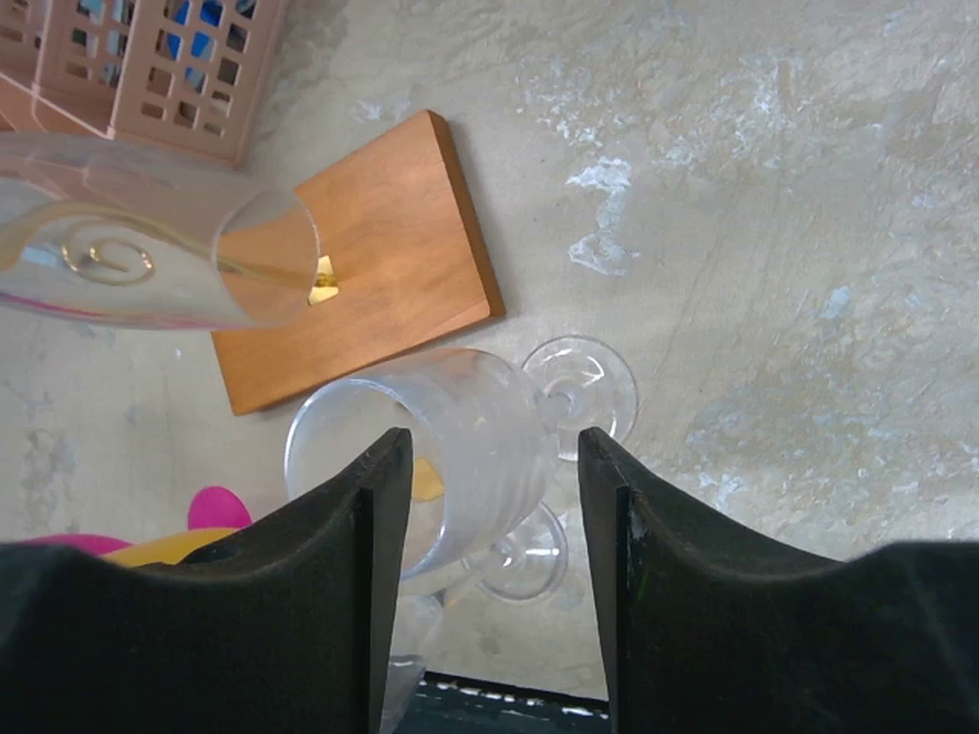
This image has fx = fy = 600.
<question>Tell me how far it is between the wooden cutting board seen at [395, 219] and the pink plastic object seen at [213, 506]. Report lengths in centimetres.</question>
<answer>approx. 27.7 cm</answer>
